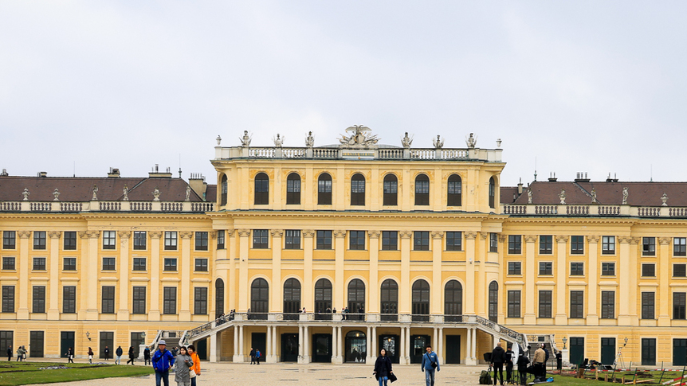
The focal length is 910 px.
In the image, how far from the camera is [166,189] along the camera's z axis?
77953 mm

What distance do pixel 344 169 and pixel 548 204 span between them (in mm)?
17124

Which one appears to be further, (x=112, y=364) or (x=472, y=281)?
(x=472, y=281)

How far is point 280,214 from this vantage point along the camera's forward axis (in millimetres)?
69889

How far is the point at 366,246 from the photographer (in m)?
70.1

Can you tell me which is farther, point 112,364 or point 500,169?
point 500,169

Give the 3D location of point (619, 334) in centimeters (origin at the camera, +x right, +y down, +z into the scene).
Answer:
(2185, 1122, 7038)

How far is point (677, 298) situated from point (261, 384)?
45960 millimetres

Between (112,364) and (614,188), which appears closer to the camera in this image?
(112,364)

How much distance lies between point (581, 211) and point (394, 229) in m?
15.4

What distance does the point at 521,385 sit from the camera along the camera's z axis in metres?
37.0

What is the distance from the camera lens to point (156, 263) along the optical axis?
7347 cm

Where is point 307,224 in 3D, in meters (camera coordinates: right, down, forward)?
(-2.76, 2.52, 70.01)

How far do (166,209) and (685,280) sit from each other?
139 ft

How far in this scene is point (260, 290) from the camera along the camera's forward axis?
230 feet

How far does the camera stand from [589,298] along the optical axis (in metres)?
71.4

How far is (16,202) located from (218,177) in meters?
17.7

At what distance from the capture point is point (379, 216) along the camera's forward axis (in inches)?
2749

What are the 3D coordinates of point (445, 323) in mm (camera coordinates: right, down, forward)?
(7613, 9708, 66425)

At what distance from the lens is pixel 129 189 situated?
78.1 metres

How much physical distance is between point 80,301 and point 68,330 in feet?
8.32
